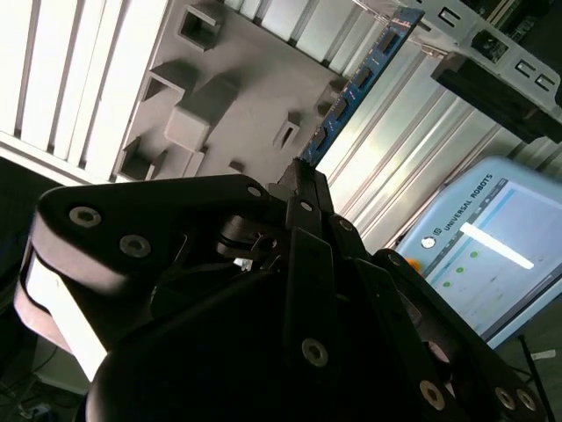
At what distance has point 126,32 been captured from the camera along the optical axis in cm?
34.7

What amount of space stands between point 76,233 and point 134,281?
0.015m

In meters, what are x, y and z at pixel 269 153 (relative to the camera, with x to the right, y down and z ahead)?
(-0.012, -0.064, 0.401)

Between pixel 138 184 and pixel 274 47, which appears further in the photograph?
pixel 274 47

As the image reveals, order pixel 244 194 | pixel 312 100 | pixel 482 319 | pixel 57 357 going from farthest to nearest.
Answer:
pixel 57 357 > pixel 482 319 > pixel 312 100 > pixel 244 194

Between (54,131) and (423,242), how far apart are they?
0.461 meters

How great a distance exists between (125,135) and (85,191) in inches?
14.43

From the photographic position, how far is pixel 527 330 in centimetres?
170.7

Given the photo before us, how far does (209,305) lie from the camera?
0.071 meters

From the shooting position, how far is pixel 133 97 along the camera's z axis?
0.382 m

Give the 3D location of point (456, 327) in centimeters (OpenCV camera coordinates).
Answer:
(5.0, 3.4, 9.9)

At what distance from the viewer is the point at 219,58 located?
0.352m

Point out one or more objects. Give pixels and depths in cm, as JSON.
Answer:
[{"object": "ram", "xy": [360, 79], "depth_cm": 16.1}]

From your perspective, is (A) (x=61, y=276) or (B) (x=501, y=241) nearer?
(A) (x=61, y=276)

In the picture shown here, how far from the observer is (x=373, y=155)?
0.402 m

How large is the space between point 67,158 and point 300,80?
304mm

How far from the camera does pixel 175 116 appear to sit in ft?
0.795

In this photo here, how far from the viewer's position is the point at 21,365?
1.919 meters
